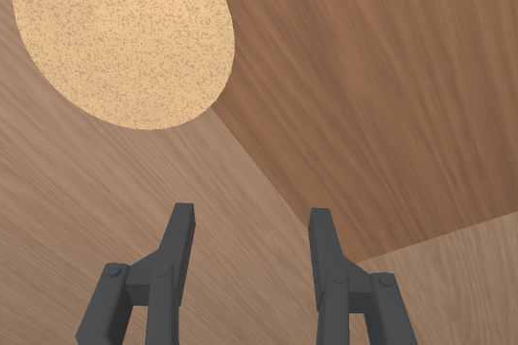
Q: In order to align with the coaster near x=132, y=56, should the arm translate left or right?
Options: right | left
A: left
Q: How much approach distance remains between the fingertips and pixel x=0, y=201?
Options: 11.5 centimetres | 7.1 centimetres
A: 7.1 centimetres
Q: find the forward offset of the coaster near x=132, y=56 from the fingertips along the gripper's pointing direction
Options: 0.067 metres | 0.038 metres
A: 0.067 metres
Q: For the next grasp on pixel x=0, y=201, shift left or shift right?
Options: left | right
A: left
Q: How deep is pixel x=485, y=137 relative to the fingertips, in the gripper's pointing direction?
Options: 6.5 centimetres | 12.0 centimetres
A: 6.5 centimetres
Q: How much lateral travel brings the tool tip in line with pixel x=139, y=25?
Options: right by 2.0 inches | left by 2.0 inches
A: left by 2.0 inches
